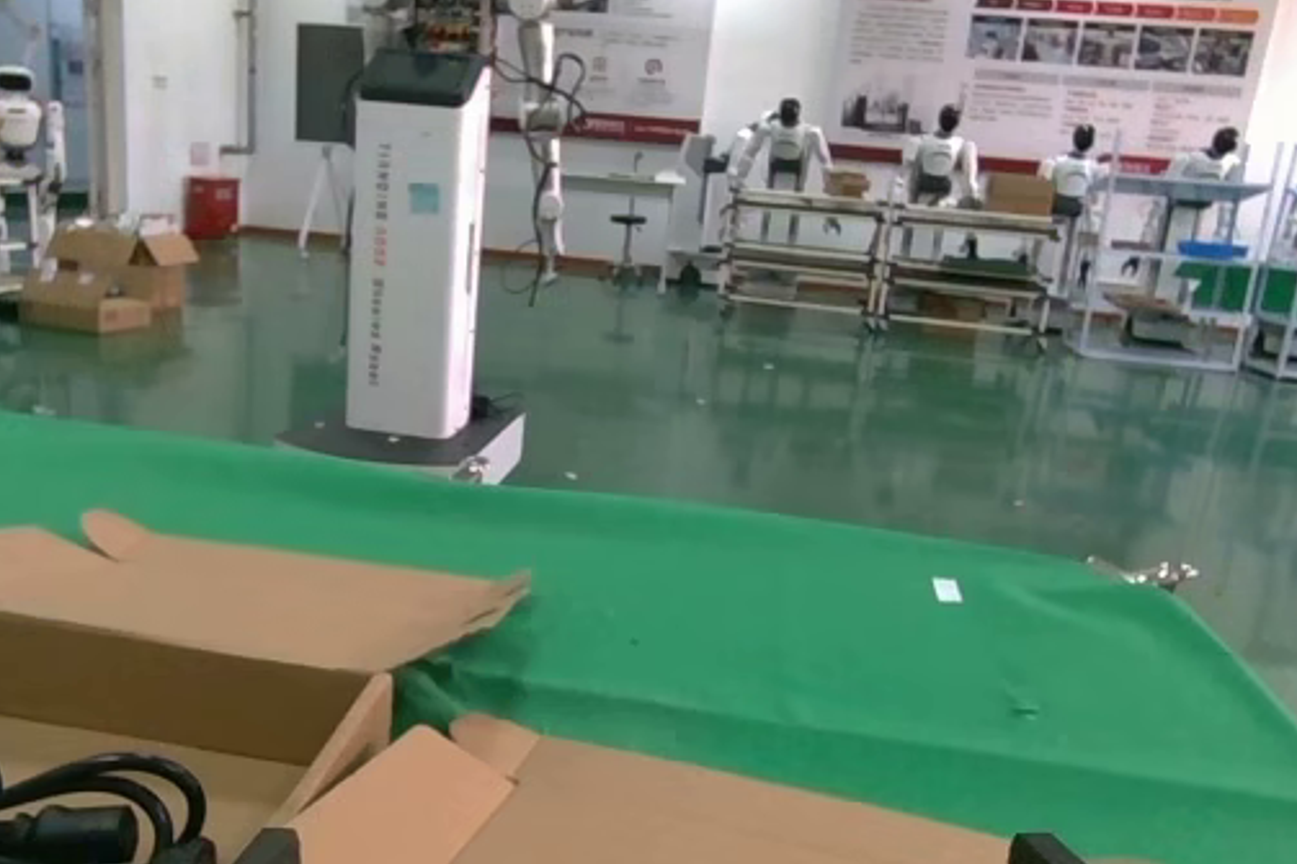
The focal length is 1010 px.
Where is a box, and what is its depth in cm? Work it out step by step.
Position in the image: (1017, 192)
Edges: (989, 190), (1053, 199)
Apparent span = √((1053 - 989)² + (199 - 190)²) = 65 px
Real span ≈ 33.9 cm
Distance = focal length × real span / apparent span = 1010 × 33.9 / 65 = 526.8 cm
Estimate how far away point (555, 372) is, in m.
4.43
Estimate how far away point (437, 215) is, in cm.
248.0
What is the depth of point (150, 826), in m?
0.40
